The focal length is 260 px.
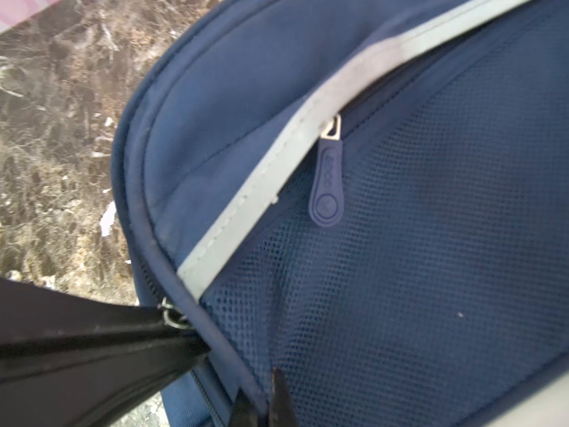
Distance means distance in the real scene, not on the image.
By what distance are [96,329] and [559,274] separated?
0.513ft

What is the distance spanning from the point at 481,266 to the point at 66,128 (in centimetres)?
35.4

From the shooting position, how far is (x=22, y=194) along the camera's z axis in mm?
236

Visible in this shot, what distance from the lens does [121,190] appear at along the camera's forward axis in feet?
0.26

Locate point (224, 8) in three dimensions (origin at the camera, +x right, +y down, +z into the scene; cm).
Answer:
(-2.0, -6.2, 8.3)

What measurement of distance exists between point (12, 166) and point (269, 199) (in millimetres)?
328

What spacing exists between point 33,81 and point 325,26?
0.36 m

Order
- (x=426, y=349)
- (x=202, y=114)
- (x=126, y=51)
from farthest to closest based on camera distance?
(x=126, y=51) → (x=426, y=349) → (x=202, y=114)

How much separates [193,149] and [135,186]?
2.0 centimetres

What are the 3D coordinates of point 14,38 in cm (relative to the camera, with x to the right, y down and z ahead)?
(-33.0, -19.9, 28.7)

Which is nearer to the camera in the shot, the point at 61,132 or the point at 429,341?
the point at 429,341

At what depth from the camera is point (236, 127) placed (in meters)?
0.09

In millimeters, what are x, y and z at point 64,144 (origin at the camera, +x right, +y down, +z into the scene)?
(-229, -67, 250)

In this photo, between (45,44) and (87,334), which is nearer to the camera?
(87,334)

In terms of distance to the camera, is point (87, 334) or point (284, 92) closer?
point (87, 334)

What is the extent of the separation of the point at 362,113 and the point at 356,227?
0.04m

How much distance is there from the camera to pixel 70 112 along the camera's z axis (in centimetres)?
25.9

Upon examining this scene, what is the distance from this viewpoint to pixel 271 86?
90 millimetres

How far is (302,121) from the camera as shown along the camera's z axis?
7.9cm

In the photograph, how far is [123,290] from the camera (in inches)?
8.39

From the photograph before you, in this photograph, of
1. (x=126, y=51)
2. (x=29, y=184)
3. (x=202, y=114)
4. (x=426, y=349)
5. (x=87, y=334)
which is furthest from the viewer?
(x=126, y=51)

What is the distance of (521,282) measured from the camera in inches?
4.24

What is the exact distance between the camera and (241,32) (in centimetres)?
8.5
